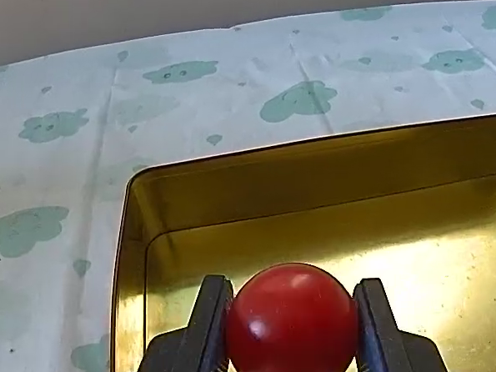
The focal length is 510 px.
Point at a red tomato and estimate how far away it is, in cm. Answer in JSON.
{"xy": [289, 333], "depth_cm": 10.0}
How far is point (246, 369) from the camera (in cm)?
10.3
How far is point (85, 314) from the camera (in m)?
0.250
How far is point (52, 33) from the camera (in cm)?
61.5
